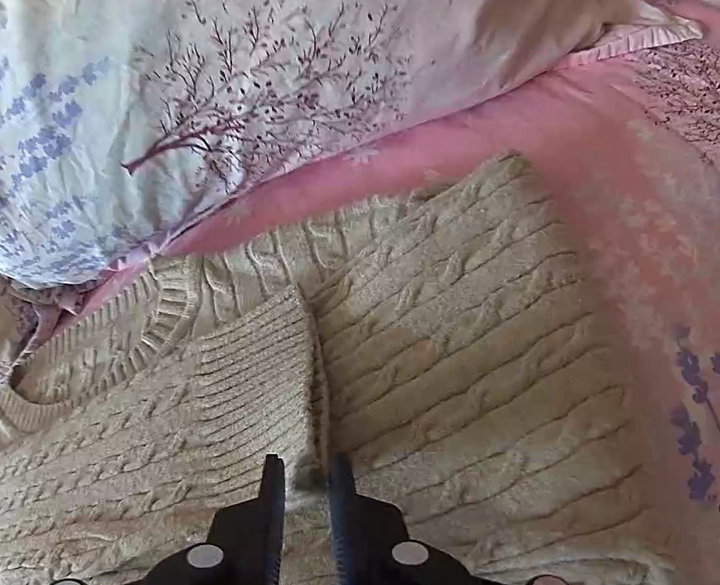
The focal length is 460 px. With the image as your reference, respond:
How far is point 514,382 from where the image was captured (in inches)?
4.98

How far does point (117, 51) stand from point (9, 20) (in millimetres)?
67

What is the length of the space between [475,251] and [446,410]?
5.6 cm

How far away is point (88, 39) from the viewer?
15.3cm

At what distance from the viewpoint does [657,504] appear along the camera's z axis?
0.091m

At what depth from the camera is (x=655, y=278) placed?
14.0cm

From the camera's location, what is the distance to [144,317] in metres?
0.244

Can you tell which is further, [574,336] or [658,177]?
[658,177]

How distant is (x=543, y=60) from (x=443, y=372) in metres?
0.175

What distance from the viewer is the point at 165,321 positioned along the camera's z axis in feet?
0.762

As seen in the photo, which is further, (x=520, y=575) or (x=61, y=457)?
(x=61, y=457)

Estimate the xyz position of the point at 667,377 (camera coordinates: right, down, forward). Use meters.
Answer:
(0.102, 0.024, 0.122)

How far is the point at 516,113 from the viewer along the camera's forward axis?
0.209 meters

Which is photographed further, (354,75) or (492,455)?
(354,75)

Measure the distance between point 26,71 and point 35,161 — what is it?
0.168 feet

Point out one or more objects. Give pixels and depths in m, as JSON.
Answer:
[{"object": "pillows", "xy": [160, 58], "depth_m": 0.166}]

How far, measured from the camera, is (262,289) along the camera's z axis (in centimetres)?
20.9

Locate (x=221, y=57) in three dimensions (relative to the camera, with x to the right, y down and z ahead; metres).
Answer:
(-0.056, -0.103, 0.172)
